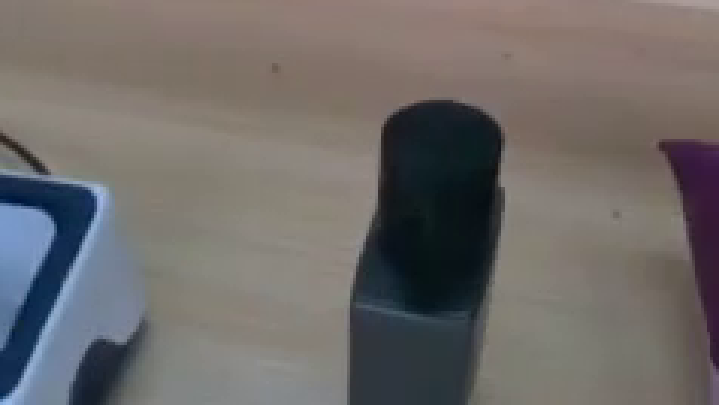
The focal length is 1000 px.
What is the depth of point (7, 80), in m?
0.510
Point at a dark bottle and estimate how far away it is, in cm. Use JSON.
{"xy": [418, 303], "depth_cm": 25.6}
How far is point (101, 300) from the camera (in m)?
0.343
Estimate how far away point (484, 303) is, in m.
0.264
